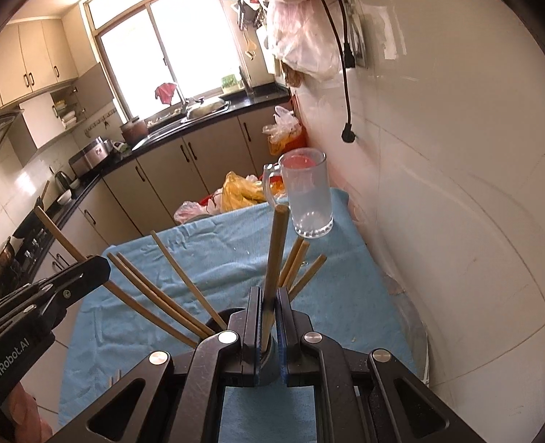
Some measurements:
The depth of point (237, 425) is 19.6cm.
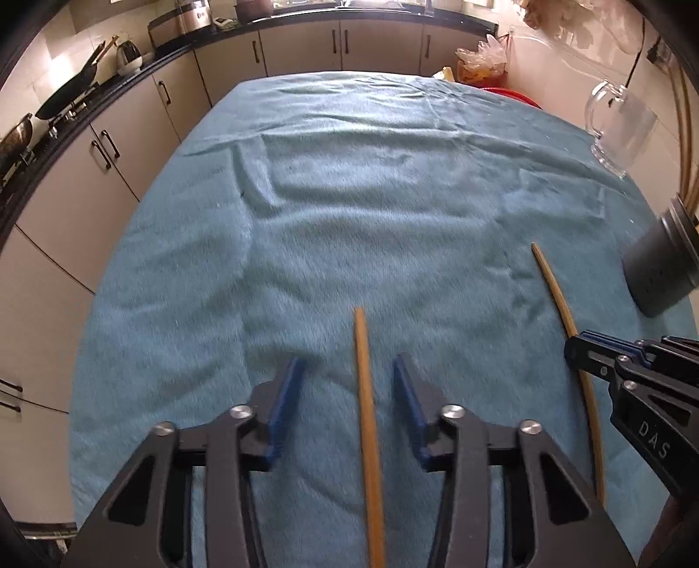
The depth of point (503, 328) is 13.4cm.
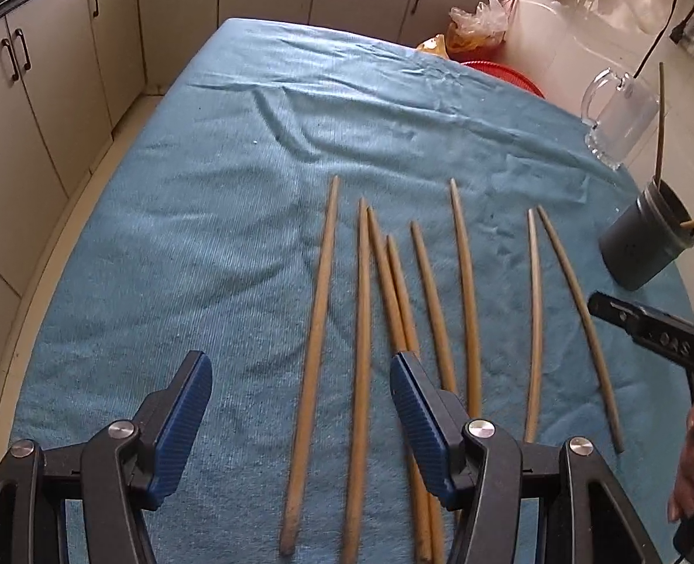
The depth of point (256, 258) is 21.3cm.
